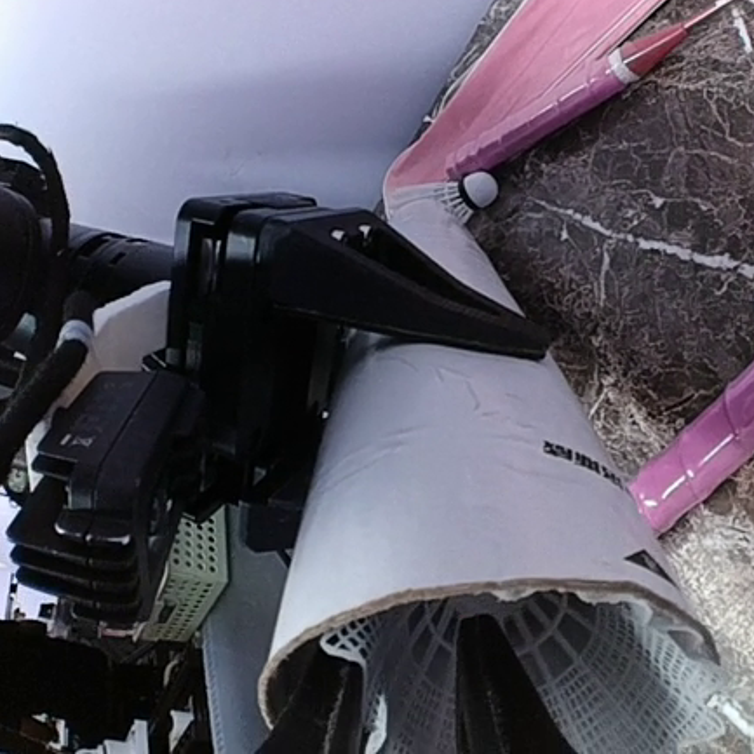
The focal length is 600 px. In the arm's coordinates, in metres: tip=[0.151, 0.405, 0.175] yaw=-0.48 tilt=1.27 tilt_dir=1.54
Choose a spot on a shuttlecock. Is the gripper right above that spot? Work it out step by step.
Shuttlecock: at (599, 679)
Spot straight below the gripper: (536, 642)
Offset right in the image ≈ 0.013 m
Offset up in the image ≈ -0.009 m
Image right, in the arm's axes = (cos(yaw), sin(yaw)) = (cos(-0.48), sin(-0.48)) = (0.887, -0.462)
Image up, in the arm's axes = (-sin(yaw), cos(yaw)) = (0.462, 0.887)
Move = offset right * image right + offset up * image up = 0.013 * (0.887, -0.462) + (-0.009) * (0.462, 0.887) = (0.007, -0.014) m
New position = tip + move = (0.151, 0.405) + (0.007, -0.014) = (0.158, 0.391) m
Distance to move = sqrt(0.007^2 + (-0.014)^2) = 0.016 m
Lined up (within 0.02 m)? 0.016 < 0.02, so yes
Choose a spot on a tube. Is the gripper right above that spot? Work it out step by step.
Tube: at (446, 476)
Spot straight below the gripper: (536, 642)
Offset right in the image ≈ 0.017 m, ignoring height (the point only appears left of the landing spot because of the viewpoint)
Offset up in the image ≈ 0.025 m
Image right, in the arm's axes = (cos(yaw), sin(yaw)) = (cos(-0.48), sin(-0.48)) = (0.887, -0.462)
Image up, in the arm's axes = (-sin(yaw), cos(yaw)) = (0.462, 0.887)
Move = offset right * image right + offset up * image up = 0.017 * (0.887, -0.462) + 0.025 * (0.462, 0.887) = (0.027, 0.014) m
New position = tip + move = (0.151, 0.405) + (0.027, 0.014) = (0.178, 0.419) m
Distance to move = sqrt(0.027^2 + 0.014^2) = 0.030 m
Lined up (within 0.02 m)? 0.030 >= 0.02, so no
